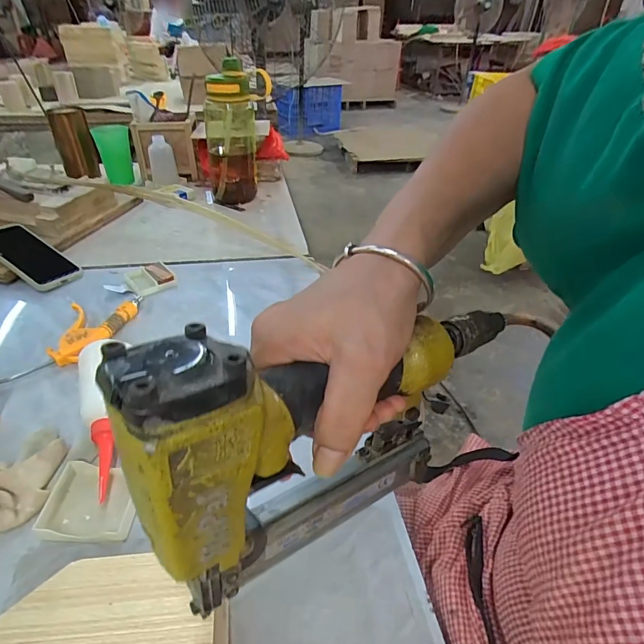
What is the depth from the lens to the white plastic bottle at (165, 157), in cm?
97.4
